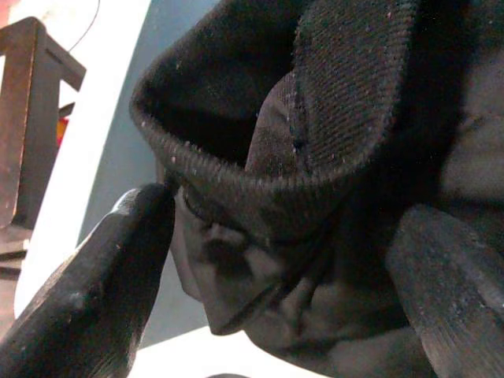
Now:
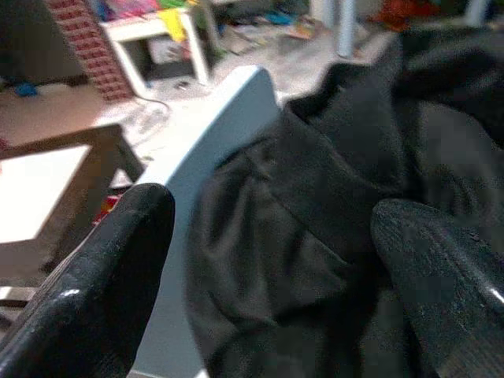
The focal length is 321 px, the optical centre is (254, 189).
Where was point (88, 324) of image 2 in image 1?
on the gripper
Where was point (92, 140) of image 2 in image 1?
[7, 45]
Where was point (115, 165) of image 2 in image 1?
[55, 78]
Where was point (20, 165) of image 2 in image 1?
out of view
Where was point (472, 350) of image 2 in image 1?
on the gripper
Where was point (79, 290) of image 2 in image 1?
on the gripper
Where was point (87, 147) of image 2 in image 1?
[6, 59]
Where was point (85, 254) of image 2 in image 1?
on the gripper
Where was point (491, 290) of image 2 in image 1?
on the gripper
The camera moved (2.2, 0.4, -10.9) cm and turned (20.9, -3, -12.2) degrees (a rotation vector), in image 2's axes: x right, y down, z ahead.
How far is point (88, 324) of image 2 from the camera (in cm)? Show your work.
Same point in image 1: it moves with the camera, so can't triangulate
Estimated depth ≈ 5.6 cm
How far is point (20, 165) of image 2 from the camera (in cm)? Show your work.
Same point in image 1: out of view, so can't triangulate
Estimated depth ≈ 78.9 cm
